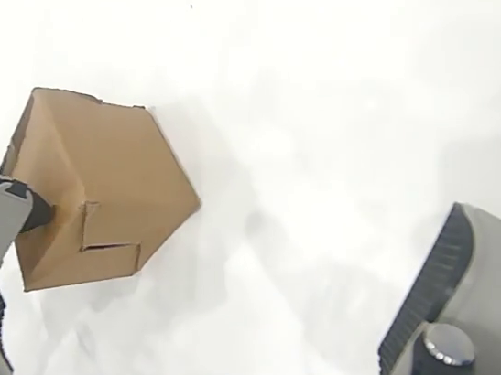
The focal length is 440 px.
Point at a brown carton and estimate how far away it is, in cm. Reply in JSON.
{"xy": [104, 182], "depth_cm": 22.4}
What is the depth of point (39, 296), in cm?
38.9
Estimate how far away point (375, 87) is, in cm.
19.1
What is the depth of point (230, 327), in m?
0.24
